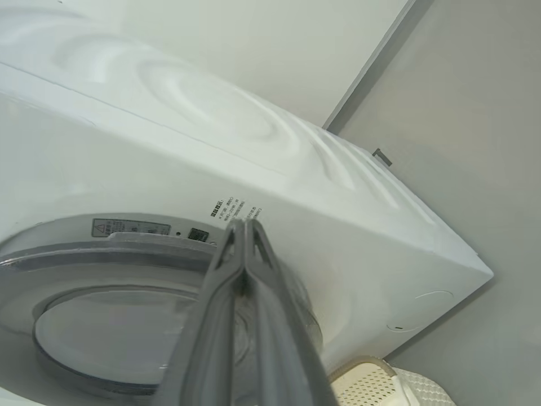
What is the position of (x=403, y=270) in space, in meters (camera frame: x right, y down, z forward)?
(0.151, 0.077, 0.339)

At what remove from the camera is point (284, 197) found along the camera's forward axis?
0.772 ft

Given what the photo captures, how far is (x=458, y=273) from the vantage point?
36.9cm

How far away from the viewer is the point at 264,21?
0.652m

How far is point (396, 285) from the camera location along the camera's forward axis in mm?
356

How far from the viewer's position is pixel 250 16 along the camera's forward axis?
0.642 meters

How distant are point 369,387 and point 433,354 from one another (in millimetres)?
120

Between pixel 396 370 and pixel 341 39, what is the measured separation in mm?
702

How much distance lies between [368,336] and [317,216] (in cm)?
27.8

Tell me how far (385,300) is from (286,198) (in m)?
0.232

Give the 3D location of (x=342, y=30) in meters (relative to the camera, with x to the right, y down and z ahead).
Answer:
(0.173, -0.417, 0.689)

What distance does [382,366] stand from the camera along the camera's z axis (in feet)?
1.371

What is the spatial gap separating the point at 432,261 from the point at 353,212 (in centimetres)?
13.0

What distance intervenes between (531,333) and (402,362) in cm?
20.5

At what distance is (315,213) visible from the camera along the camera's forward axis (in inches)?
10.00

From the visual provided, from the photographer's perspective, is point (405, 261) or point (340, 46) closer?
point (405, 261)

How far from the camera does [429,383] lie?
1.446 feet

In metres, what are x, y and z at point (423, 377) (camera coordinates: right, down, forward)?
(0.230, 0.263, 0.441)

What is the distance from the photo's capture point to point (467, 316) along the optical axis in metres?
0.474
